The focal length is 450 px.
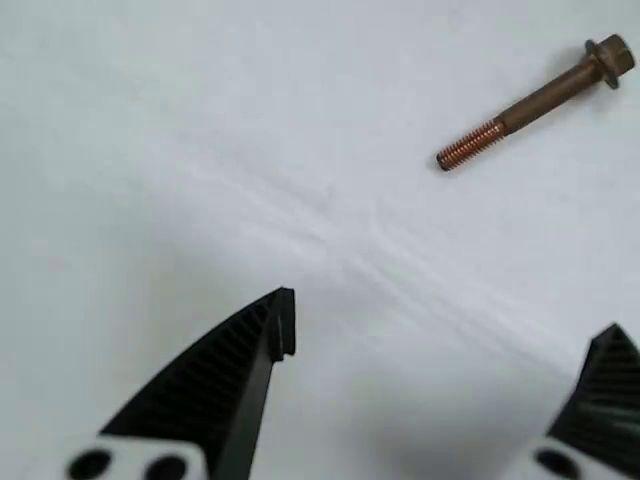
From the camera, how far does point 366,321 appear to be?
9.31 inches

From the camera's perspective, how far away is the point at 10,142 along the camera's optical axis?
0.887 feet

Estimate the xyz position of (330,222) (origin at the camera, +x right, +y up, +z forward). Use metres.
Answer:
(0.005, 0.008, 0.224)

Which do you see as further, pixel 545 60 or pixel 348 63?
pixel 348 63

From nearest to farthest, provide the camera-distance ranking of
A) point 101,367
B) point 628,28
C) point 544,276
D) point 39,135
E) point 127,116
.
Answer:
point 628,28, point 544,276, point 127,116, point 39,135, point 101,367

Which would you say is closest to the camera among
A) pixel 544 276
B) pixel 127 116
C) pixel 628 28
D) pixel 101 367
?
pixel 628 28

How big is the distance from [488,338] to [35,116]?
274 millimetres

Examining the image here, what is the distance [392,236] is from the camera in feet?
0.710

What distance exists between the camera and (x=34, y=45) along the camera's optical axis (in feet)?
0.796

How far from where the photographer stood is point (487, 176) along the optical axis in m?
0.194

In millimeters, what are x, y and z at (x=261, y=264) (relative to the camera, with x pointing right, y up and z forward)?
(-32, -14, 245)

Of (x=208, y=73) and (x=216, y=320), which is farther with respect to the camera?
(x=216, y=320)

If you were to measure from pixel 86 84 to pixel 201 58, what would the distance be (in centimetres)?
7.2

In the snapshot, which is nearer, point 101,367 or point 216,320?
point 216,320

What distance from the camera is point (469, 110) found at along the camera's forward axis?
0.188 m

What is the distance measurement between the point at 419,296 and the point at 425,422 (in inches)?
2.98

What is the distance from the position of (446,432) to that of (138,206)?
0.211 meters

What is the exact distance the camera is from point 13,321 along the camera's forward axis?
1.069 ft

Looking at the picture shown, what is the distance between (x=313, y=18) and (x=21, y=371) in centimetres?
33.2

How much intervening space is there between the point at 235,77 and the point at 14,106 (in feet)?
0.472

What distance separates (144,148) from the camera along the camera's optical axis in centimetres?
24.3

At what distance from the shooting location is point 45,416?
354 millimetres

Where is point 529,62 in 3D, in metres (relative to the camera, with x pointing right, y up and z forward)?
(0.081, 0.069, 0.176)
